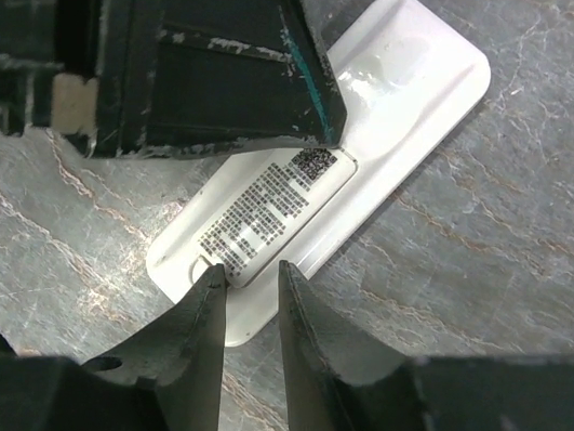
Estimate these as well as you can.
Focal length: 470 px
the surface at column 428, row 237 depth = 17.2 cm.
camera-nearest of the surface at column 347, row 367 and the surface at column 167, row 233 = The surface at column 347, row 367.
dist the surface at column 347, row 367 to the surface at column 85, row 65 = 6.5 cm.
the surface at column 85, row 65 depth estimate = 7.6 cm.
